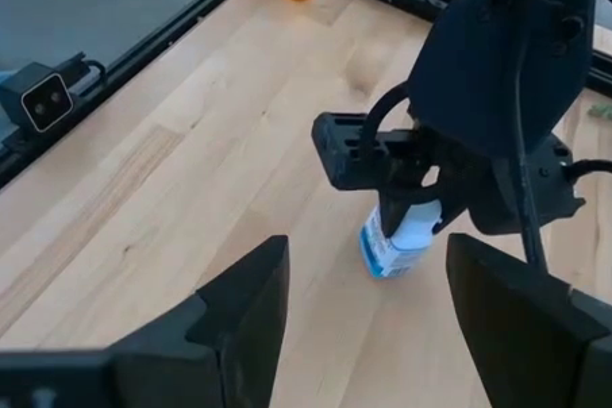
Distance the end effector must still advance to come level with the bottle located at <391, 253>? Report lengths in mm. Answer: 212 mm
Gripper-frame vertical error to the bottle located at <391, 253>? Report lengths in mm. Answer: down: 121 mm
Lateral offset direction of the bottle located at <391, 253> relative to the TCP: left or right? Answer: right
